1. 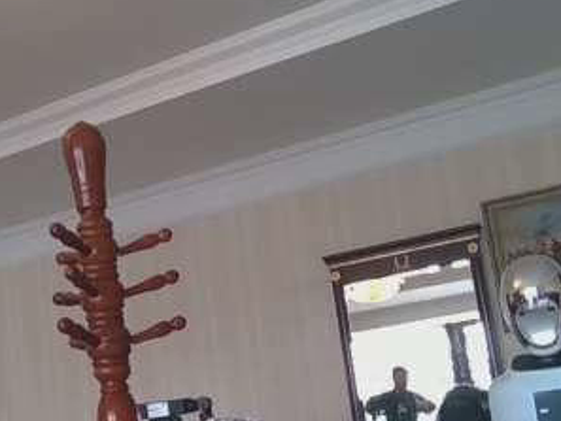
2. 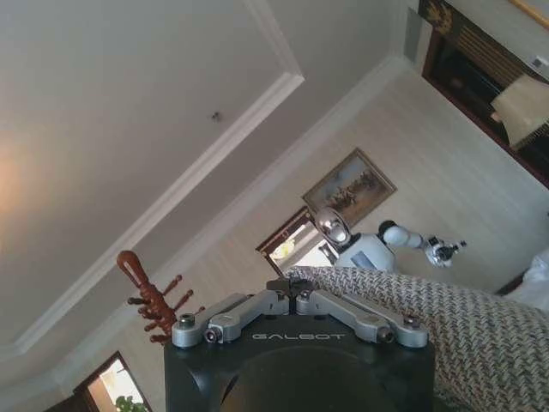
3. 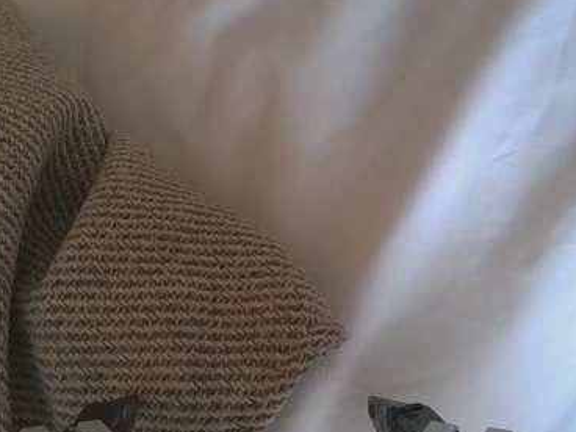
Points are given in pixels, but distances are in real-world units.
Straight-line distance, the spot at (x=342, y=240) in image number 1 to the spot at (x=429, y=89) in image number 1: 0.82 m.
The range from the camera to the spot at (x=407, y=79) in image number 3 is 0.26 m.
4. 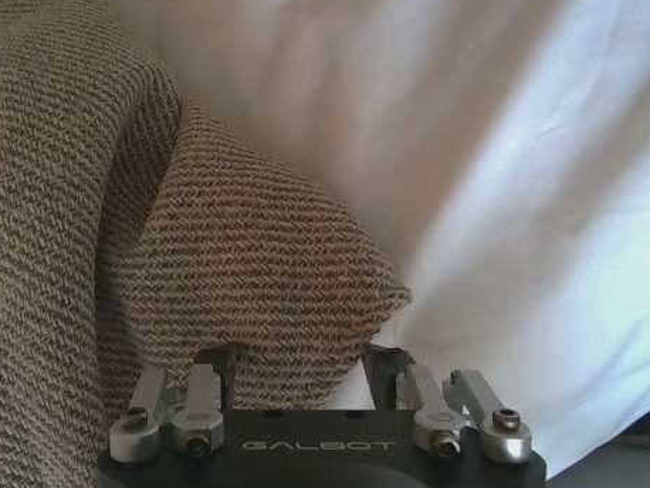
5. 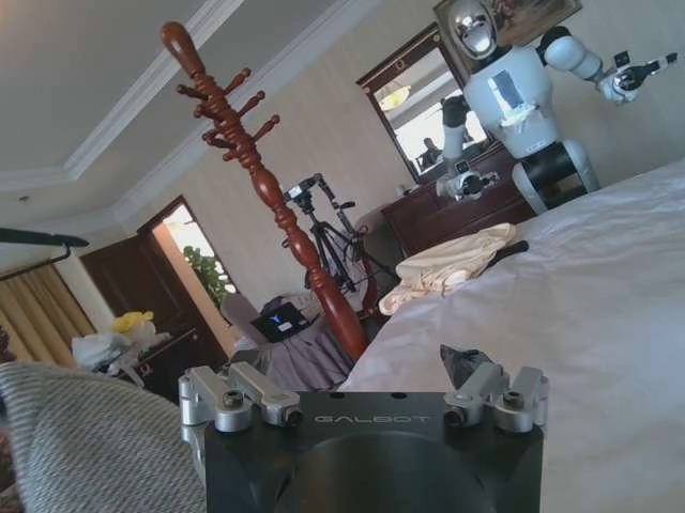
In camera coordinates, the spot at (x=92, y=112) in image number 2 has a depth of 1.88 m.
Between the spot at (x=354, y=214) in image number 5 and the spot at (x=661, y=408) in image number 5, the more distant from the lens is the spot at (x=354, y=214) in image number 5.
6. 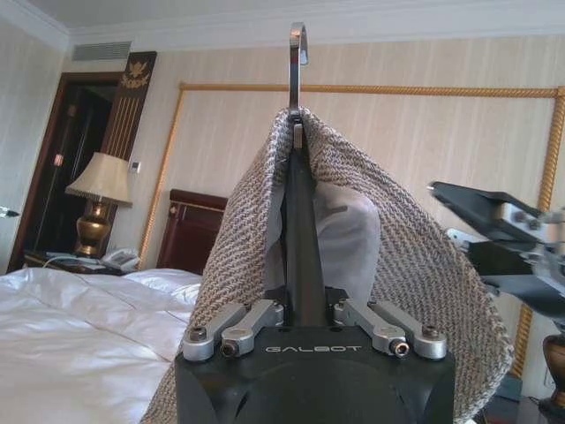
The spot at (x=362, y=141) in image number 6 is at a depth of 2.01 m.
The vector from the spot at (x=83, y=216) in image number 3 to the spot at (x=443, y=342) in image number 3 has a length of 0.15 m.
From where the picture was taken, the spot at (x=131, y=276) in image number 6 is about 1.88 m away.
